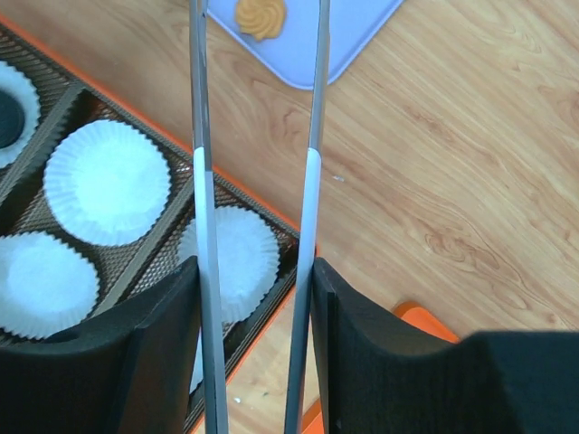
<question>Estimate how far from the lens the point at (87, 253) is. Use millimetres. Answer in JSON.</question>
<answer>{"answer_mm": 303}</answer>
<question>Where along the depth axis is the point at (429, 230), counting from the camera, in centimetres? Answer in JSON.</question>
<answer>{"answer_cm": 36.5}</answer>
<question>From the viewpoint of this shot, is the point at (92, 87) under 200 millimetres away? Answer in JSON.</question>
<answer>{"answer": false}</answer>
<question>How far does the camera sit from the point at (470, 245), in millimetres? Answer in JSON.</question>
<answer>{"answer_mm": 373}</answer>
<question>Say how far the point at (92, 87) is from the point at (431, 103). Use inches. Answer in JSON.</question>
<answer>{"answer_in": 11.0}</answer>
